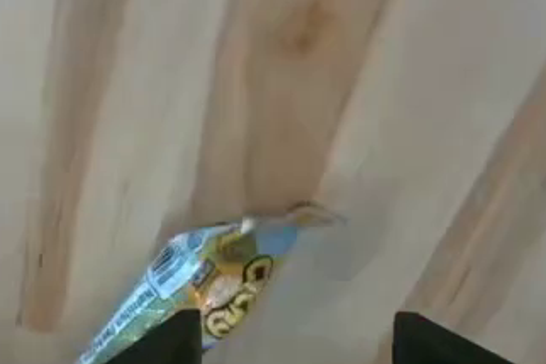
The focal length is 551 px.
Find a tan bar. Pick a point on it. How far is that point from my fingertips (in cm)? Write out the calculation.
Where the fingertips would meet: at (297, 334), depth: about 11.0 cm
Tan bar: at (194, 292), depth: about 17.0 cm
Forward = object depth - fingertip depth = 17.0 - 11.0 = 6.0 cm
Right of the fingertips: about -2.6 cm
Down from the fingertips: about -0.3 cm
Distance = sqrt(forward^2 + right^2 + down^2) = sqrt(6.0^2 + (-2.6)^2 + (-0.3)^2) = 6.5 cm
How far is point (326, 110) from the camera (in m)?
0.159
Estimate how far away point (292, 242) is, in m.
0.174
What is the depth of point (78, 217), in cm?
18.4
